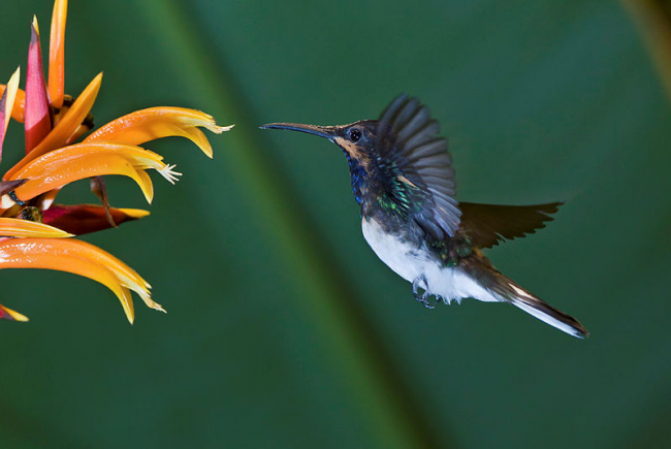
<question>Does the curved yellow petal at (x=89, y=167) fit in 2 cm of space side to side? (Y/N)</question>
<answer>Y</answer>
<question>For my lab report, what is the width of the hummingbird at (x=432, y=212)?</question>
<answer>Approximately 3.0 cm</answer>
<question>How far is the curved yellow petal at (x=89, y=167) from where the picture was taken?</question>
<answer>Approximately 22.1 cm</answer>
